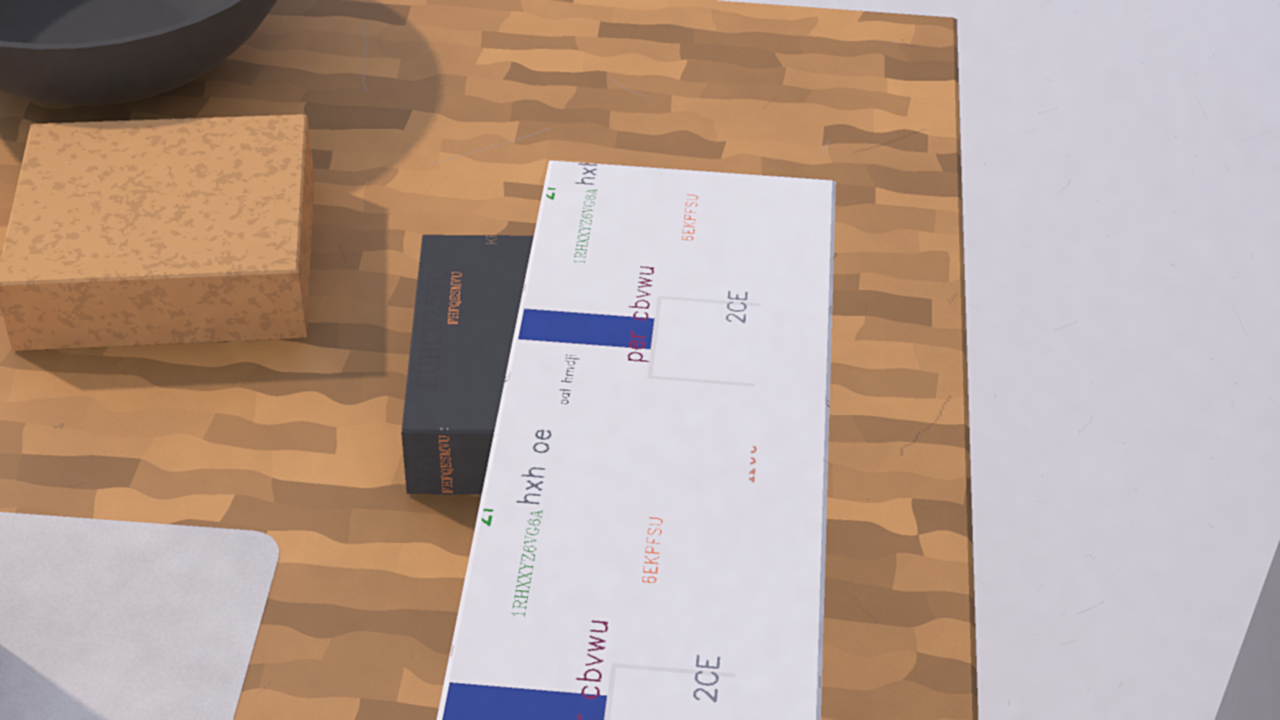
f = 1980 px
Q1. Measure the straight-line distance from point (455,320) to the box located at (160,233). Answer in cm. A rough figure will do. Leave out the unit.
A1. 10

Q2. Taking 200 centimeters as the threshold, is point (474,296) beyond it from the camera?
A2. no

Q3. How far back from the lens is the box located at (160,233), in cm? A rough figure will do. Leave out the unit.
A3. 63

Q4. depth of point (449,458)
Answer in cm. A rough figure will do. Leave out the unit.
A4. 58

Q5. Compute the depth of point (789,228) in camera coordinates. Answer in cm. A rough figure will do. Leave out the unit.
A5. 38

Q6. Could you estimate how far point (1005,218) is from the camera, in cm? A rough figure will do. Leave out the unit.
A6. 197

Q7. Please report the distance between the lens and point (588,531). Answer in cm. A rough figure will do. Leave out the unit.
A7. 32

